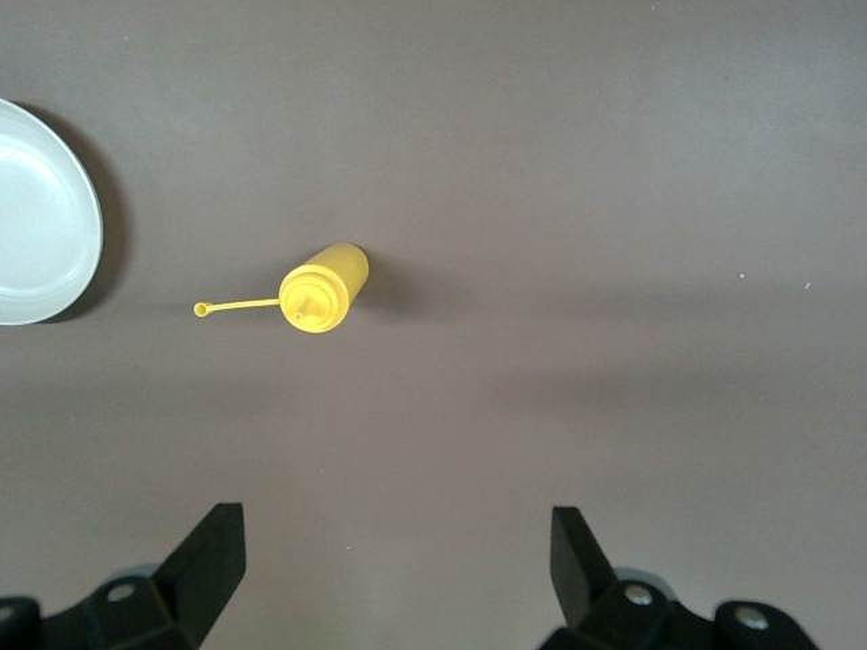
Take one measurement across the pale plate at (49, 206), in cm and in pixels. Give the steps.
Real span ≈ 16.3 cm
Opposite edges: (51, 130), (51, 316)
Apparent span = 316 − 130 = 186 px
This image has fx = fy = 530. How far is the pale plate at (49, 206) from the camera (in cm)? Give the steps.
Distance from the camera = focal length × real span / apparent span = 530 × 16.3 / 186 = 46.4 cm
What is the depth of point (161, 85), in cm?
44.9
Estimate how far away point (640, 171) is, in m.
0.468
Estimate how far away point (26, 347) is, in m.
0.512
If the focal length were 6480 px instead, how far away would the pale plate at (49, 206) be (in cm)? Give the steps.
Distance from the camera = focal length × real span / apparent span = 6480 × 16.3 / 186 = 567.9 cm
